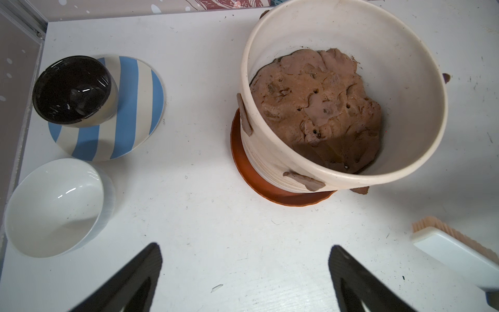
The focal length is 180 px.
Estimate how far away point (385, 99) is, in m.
0.23
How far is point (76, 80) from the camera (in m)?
0.30
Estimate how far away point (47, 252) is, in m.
0.22
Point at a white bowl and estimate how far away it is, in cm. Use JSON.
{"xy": [349, 25], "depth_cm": 21.8}
